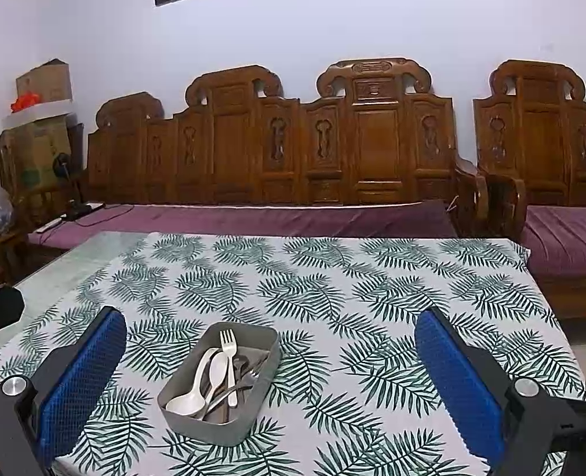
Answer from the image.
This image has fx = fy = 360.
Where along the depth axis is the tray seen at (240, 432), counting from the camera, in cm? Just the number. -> 40.8
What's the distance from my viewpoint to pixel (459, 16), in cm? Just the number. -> 126.0
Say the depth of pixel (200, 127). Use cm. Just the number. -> 174.6
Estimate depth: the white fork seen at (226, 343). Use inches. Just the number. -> 22.7
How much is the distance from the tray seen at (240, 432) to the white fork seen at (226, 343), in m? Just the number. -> 0.191
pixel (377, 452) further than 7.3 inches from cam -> yes
